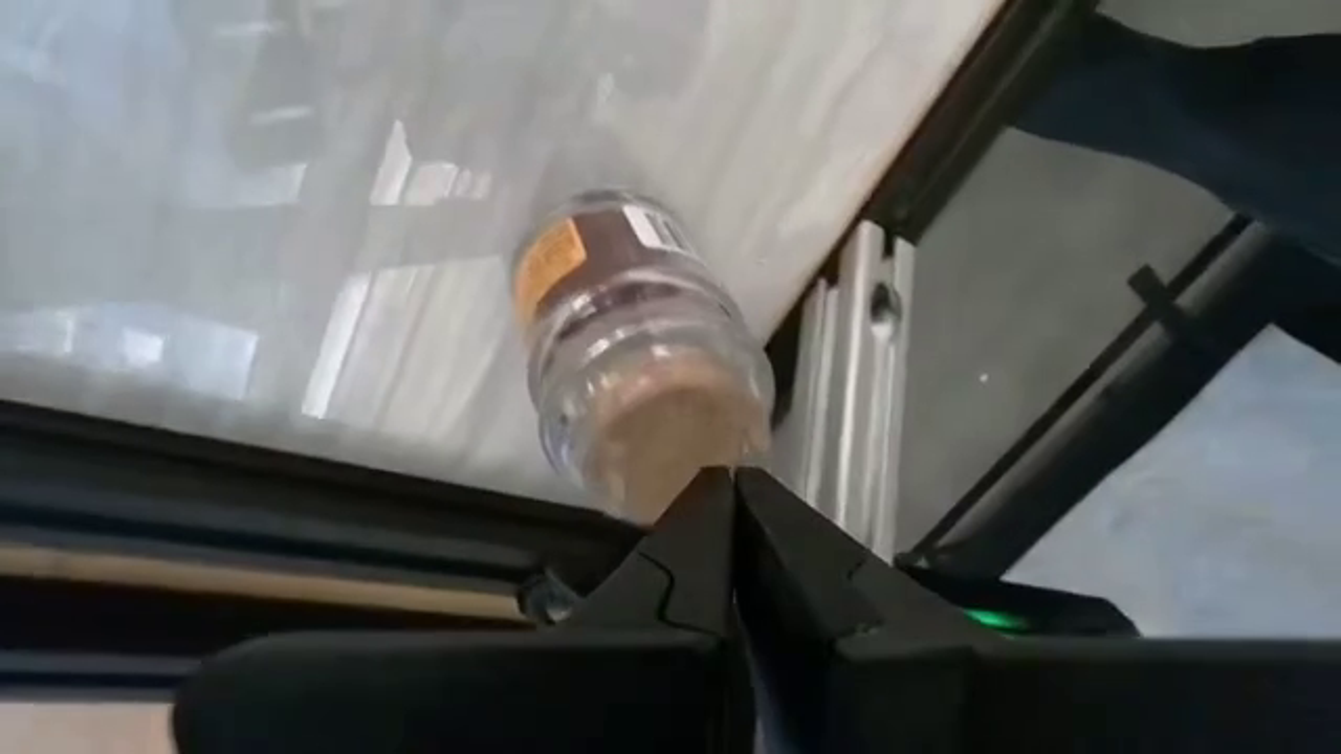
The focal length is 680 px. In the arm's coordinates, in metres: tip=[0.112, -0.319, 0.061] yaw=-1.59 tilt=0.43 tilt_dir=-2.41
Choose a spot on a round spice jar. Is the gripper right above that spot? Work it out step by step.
Round spice jar: at (627, 344)
Spot straight below the gripper: (629, 289)
Offset right in the image ≈ -0.012 m
Offset up in the image ≈ 0.021 m (as if seen from straight overhead; perspective puts the point's pixel below the landing spot)
Image right, in the arm's axes = (cos(yaw), sin(yaw)) = (cos(-1.59), sin(-1.59)) = (-0.019, -1.000)
Image up, in the arm's axes = (-sin(yaw), cos(yaw)) = (1.000, -0.019)
Move = offset right × image right + offset up × image up = -0.012 × (-0.019, -1.000) + 0.021 × (1.000, -0.019) = (0.021, 0.012) m
Goal = tip + move = (0.112, -0.319) + (0.021, 0.012) = (0.133, -0.307) m
Length of the move = √(0.021² + 0.012²) = 0.024 m
Lined up (within 0.02 m)? 0.024 ≥ 0.02, so no
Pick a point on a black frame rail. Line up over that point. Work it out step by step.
Black frame rail: at (969, 122)
Spot straight below the gripper: (629, 289)
Offset right in the image ≈ 0.081 m
Offset up in the image ≈ 0.034 m
Image right, in the arm's axes = (cos(yaw), sin(yaw)) = (cos(-1.59), sin(-1.59)) = (-0.019, -1.000)
Image up, in the arm's axes = (-sin(yaw), cos(yaw)) = (1.000, -0.019)
Move = offset right × image right + offset up × image up = 0.081 × (-0.019, -1.000) + 0.034 × (1.000, -0.019) = (0.032, -0.082) m
Goal = tip + move = (0.112, -0.319) + (0.032, -0.082) = (0.144, -0.401) m
Length of the move = √(0.032² + (-0.082)²) = 0.088 m
Lined up before moving (within 0.02 m)? 0.088 ≥ 0.02, so no
